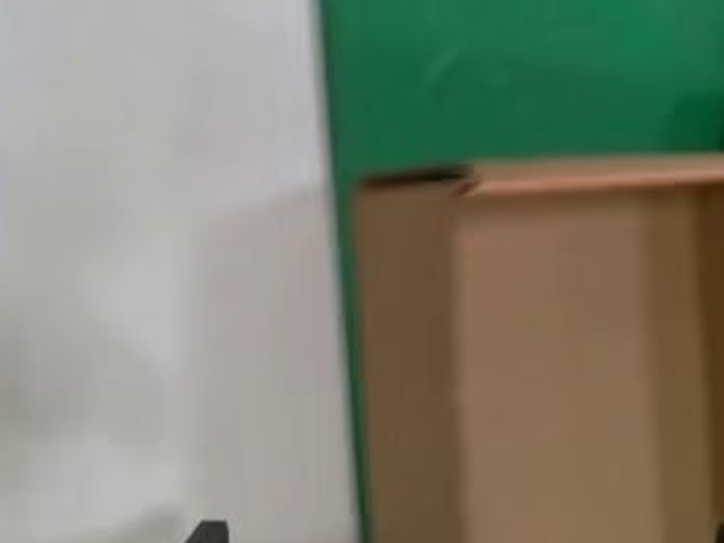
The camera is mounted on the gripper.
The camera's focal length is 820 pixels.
Query: Which is further into the scene, the spot at pixel (394, 298) or the spot at pixel (28, 188)? Return JSON.
Result: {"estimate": "spot at pixel (394, 298)"}
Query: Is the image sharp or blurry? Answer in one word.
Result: Blurry
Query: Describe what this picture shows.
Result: An open brown cardboard box sits on a green surface, with a plain whitish surface beside it.
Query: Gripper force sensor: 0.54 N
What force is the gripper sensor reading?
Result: The gripper force sensor reads 0.54 N.
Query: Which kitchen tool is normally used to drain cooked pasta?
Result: A colander
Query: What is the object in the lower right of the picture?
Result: It is an open cardboard box.
Query: From the camera's point of view, how much farther is the box at (637, 425) than the spot at pixel (429, 231) (m)? Return JSON.
Result: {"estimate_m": 0.081}
Query: Camera distance of the spot at pixel (157, 456) (m)? Return JSON.
Result: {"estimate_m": 0.218}
Query: Is the gap between the camera and the spot at pixel (437, 333) smaller than 0.52 m? Return JSON.
Result: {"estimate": true}
